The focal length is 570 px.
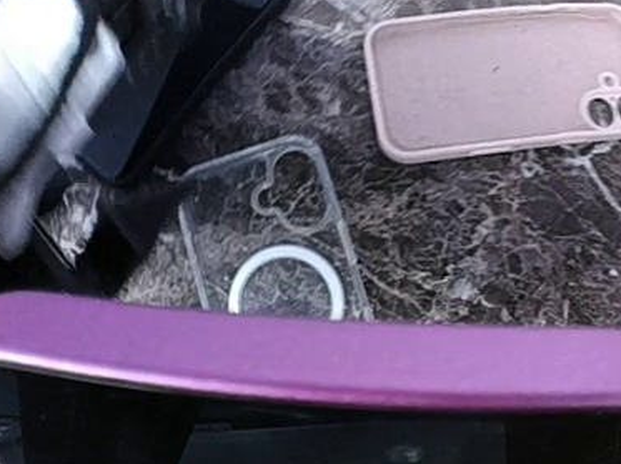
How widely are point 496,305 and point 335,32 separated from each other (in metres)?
0.162

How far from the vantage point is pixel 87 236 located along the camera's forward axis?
0.946ft

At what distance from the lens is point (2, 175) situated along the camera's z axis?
14.9 centimetres

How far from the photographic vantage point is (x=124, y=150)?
0.923 ft

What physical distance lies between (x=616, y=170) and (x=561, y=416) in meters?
0.262

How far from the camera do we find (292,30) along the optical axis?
29.2 centimetres

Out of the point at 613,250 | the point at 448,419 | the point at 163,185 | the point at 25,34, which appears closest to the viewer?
the point at 448,419

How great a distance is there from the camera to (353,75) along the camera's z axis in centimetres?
28.4

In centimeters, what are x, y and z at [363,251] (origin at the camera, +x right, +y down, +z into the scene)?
(2.5, 0.9, 27.0)

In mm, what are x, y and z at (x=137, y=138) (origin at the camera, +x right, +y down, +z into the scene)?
(-89, -47, 281)

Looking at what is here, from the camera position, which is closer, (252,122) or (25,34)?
(25,34)

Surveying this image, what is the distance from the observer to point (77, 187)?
29.4cm

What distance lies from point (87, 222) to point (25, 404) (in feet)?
0.861

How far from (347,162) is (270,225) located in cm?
4.8

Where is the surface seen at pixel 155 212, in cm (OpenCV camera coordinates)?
(-8.0, -1.0, 28.6)

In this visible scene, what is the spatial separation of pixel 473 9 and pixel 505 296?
0.499 feet

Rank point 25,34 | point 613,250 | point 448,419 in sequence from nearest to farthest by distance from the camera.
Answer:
point 448,419 → point 25,34 → point 613,250

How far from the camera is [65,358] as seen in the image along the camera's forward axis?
0.042m

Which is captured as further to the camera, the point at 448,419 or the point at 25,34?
the point at 25,34

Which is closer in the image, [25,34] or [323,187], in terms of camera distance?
[25,34]

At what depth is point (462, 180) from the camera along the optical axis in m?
0.269

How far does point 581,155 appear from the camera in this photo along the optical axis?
26.4 cm
